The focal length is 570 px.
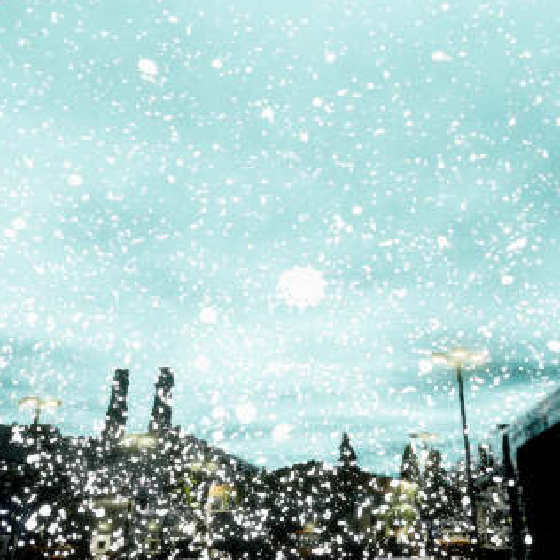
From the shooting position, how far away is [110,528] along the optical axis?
4858cm

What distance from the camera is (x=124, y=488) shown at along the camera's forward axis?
215 feet

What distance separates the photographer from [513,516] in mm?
15386

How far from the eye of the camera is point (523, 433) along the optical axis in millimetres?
14422

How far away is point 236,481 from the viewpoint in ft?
224

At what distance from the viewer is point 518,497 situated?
15344 mm

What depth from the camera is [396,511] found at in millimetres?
62963

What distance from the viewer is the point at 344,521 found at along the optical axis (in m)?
48.5

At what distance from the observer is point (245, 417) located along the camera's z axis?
16.4 ft
